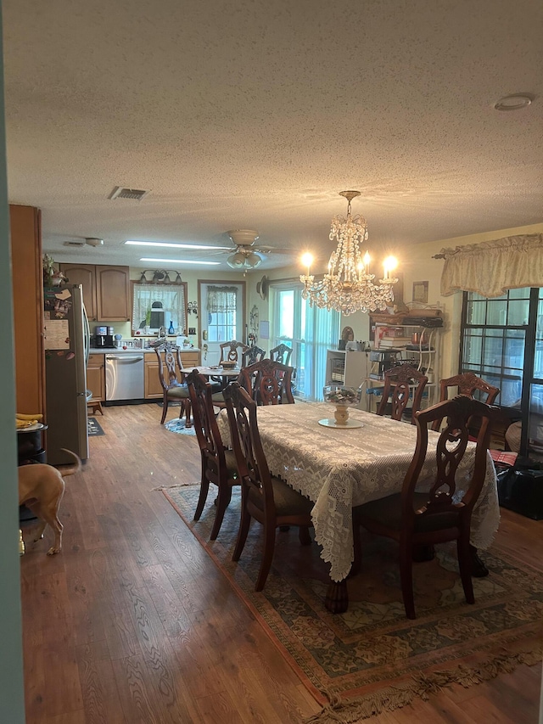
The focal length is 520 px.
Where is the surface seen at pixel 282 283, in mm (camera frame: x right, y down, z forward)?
(169, -1255, 8219)

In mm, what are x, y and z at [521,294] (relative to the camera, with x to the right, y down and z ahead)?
(2185, -593, 4520)

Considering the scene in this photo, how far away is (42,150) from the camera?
252 centimetres

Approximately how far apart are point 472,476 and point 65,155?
2.68 metres

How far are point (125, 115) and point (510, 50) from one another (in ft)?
4.58

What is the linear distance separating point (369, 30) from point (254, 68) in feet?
1.30

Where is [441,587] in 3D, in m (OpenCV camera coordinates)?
(0.91, 1.21, 2.77)

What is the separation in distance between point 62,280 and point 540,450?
4530 millimetres

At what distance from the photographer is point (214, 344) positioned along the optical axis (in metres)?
9.16

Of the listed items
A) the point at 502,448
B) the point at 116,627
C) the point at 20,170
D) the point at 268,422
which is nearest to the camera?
the point at 116,627

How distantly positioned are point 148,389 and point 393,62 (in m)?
7.05

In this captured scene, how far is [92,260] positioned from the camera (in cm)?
760

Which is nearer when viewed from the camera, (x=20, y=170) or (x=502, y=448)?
(x=20, y=170)

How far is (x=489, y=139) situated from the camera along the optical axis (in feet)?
7.45

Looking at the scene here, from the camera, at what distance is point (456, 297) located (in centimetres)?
507

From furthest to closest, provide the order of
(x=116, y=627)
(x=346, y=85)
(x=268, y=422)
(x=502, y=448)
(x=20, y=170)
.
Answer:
(x=502, y=448) > (x=268, y=422) > (x=20, y=170) > (x=116, y=627) > (x=346, y=85)

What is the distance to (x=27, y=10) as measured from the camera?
4.38 feet

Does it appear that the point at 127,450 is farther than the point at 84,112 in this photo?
Yes

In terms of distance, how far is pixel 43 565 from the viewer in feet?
9.70

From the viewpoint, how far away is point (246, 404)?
2.66m

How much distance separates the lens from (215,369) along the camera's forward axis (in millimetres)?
6719

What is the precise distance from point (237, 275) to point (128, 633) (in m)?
7.37

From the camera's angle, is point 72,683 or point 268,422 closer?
point 72,683
